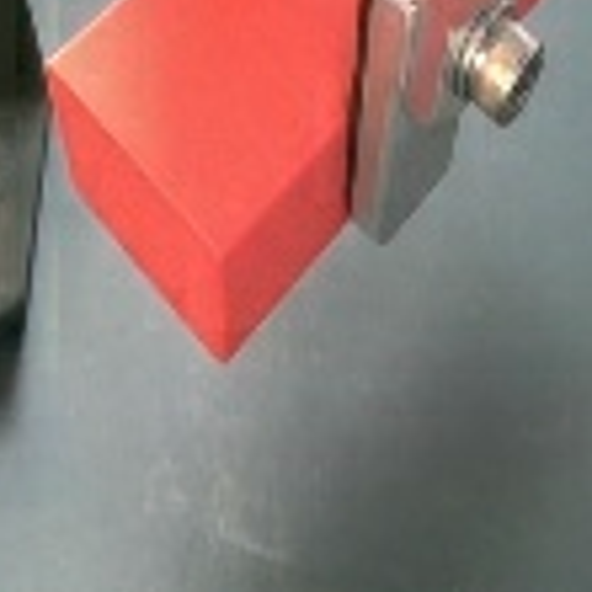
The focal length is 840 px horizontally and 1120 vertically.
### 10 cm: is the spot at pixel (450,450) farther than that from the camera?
yes

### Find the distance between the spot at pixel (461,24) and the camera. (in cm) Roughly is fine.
about 11 cm

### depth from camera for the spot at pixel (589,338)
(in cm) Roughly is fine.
about 30 cm

